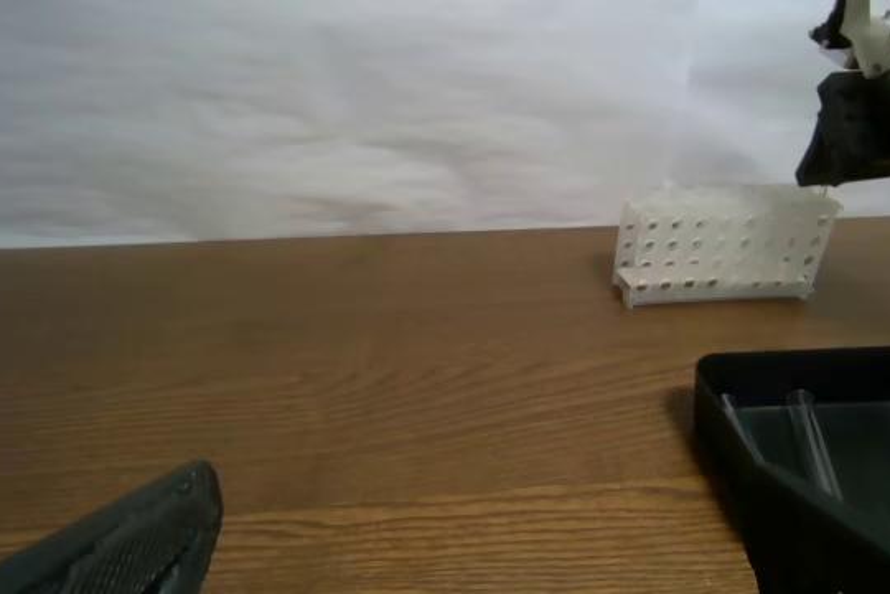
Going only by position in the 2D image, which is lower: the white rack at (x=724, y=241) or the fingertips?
The fingertips
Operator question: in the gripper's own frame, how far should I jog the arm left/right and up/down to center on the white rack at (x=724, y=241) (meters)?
Right by 0.194 m, then down by 0.092 m
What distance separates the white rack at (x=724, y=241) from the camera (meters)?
0.469 m
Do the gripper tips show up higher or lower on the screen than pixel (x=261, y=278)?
Lower
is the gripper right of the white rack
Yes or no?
No
